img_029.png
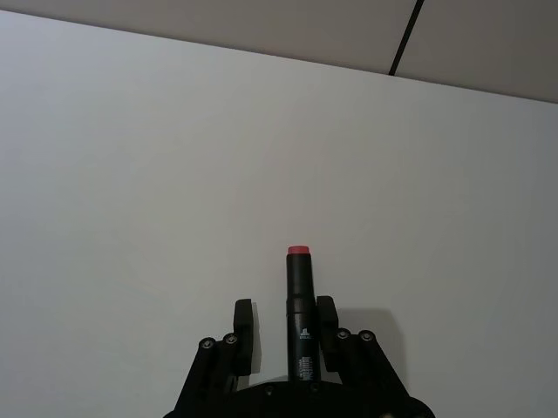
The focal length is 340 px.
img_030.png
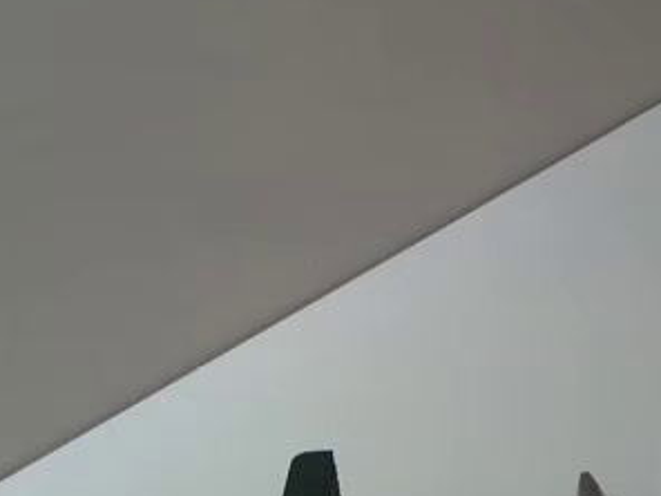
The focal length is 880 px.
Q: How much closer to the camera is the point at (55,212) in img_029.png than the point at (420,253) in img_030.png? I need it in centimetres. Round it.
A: 18 cm.
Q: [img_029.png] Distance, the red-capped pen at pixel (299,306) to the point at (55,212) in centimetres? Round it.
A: 17 cm.
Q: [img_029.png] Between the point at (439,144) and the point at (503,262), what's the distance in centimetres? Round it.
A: 9 cm.
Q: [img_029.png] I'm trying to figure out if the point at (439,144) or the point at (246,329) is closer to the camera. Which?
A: The point at (246,329).
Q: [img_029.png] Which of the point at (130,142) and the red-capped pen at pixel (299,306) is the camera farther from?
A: The point at (130,142).
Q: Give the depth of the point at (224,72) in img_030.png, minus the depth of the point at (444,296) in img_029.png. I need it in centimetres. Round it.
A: 14 cm.
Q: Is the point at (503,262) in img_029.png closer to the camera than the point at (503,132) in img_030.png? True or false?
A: True.
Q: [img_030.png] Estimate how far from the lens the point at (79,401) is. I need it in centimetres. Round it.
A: 37 cm.
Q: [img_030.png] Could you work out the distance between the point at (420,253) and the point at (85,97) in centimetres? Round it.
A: 16 cm.
